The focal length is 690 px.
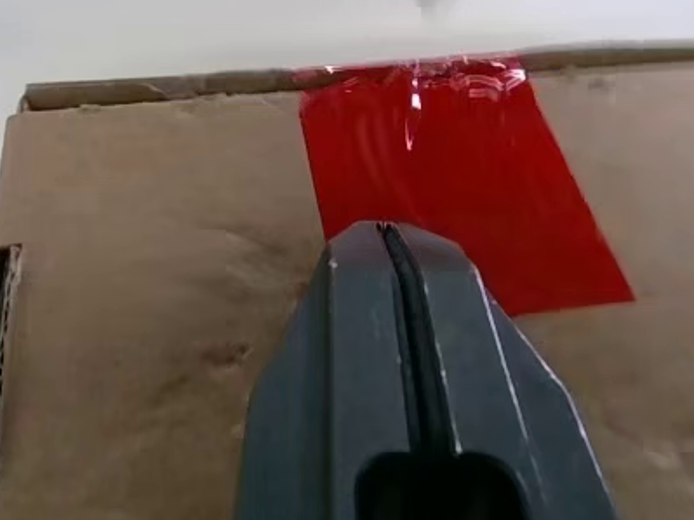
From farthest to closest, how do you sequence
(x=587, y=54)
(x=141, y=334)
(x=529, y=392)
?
1. (x=587, y=54)
2. (x=141, y=334)
3. (x=529, y=392)

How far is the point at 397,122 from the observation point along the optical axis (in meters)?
0.12

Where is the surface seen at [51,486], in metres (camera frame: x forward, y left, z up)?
(0.083, 0.035, -0.027)

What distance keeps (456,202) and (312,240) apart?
26 millimetres

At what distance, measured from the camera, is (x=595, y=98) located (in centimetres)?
12.7

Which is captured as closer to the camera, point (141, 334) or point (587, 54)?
point (141, 334)

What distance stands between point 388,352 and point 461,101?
70 millimetres

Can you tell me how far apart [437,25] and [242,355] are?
146mm

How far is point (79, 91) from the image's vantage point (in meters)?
0.12

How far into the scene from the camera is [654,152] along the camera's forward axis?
0.12m

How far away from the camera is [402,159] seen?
11.4 centimetres

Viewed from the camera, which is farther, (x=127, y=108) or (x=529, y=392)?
(x=127, y=108)

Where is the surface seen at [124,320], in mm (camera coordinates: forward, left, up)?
(94, 31, -8)

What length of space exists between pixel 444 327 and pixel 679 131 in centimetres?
8.2

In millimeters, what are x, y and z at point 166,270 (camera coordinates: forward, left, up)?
(98, 26, -1)

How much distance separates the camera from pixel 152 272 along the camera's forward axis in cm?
9.8

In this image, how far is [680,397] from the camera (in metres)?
0.10

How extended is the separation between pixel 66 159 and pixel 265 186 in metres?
0.03

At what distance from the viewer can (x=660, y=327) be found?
104 millimetres

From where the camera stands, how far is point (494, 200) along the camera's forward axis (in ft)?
0.37

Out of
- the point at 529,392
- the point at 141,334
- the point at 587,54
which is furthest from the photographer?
the point at 587,54
